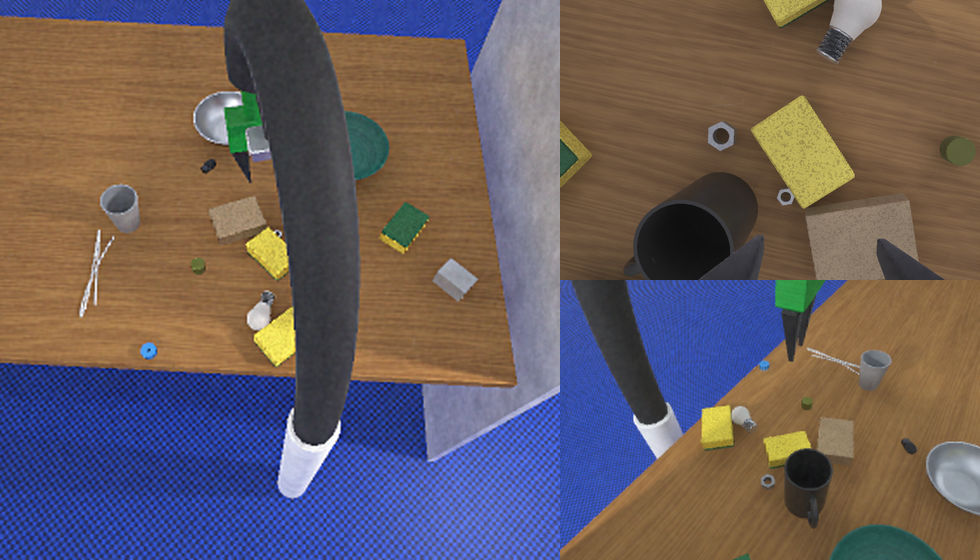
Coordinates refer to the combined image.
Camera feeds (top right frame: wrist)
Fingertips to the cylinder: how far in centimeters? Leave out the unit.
26.4
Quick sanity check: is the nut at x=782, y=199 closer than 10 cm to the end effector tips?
no
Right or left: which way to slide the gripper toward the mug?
left
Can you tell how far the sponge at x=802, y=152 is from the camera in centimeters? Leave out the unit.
36.1
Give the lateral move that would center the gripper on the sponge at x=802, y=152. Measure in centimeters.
0.8 to the left
